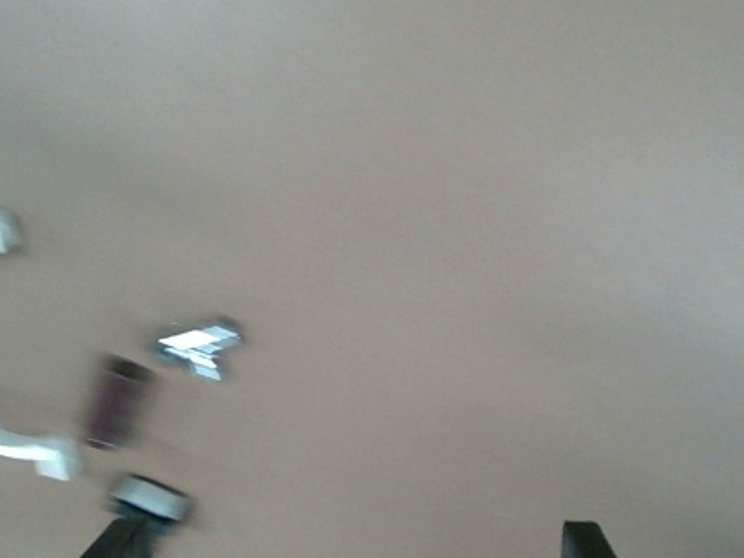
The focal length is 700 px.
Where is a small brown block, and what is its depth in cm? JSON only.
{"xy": [118, 401], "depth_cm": 50.4}
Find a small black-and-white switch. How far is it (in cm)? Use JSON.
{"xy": [151, 499], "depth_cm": 51.5}
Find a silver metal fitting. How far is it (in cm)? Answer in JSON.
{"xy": [200, 346], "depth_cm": 49.3}
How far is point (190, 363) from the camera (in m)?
0.498
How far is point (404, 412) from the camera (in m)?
0.516
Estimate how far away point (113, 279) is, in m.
0.502
